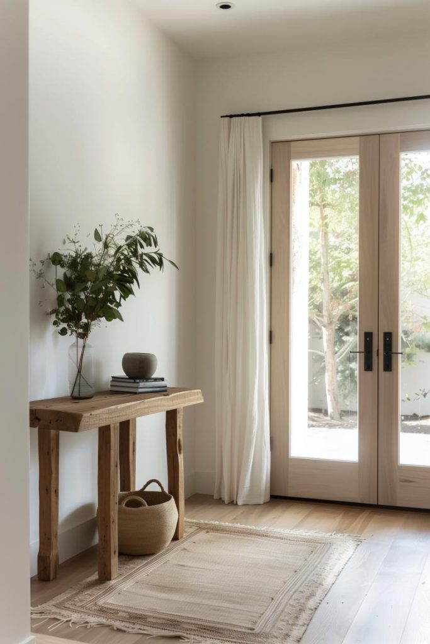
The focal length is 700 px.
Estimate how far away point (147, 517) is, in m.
3.346
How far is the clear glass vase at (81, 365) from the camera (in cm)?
326.8
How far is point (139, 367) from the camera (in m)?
3.545
